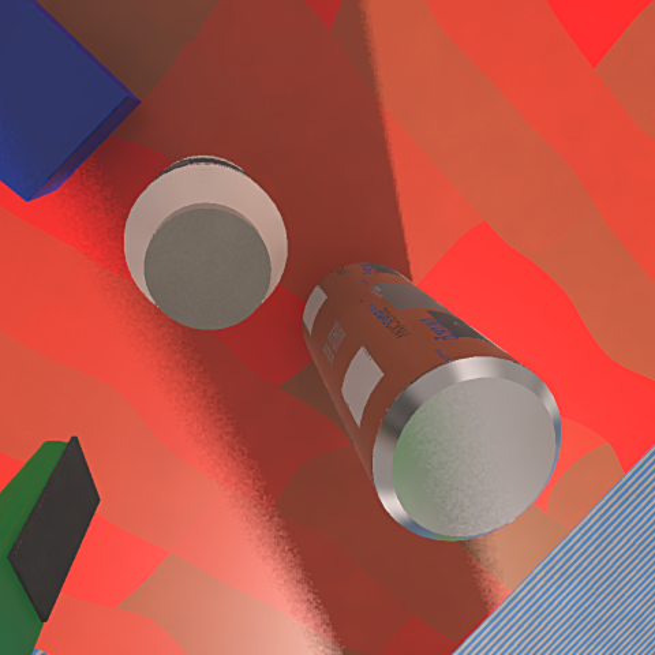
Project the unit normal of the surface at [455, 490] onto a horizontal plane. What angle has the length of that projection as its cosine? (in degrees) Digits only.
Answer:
90
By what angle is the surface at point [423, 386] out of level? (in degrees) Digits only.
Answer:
46
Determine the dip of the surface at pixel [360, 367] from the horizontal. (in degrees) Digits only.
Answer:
90
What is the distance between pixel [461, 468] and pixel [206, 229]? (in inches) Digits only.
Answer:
3
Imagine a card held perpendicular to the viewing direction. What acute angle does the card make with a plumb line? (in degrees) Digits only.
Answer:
71
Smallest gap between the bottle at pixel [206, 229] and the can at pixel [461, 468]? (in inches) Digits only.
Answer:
1
